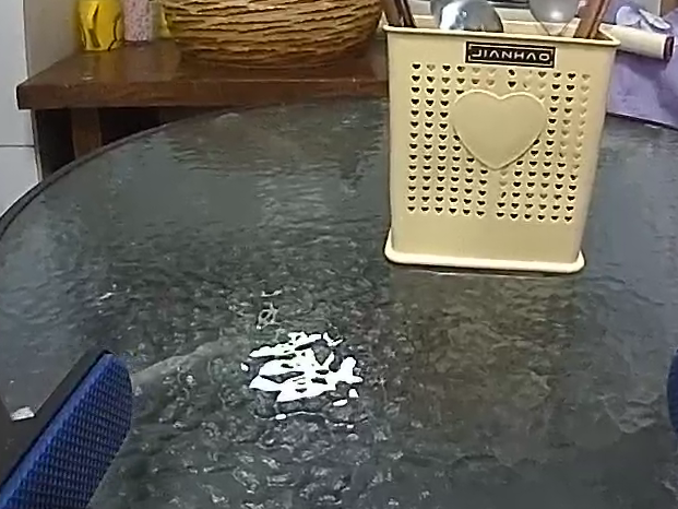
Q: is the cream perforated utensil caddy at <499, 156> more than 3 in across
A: Yes.
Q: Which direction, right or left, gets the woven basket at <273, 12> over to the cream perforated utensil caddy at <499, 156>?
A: Right.
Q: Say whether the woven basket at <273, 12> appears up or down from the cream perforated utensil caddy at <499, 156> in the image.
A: Up.
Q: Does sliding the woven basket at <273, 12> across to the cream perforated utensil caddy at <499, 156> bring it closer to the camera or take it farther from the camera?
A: Closer.
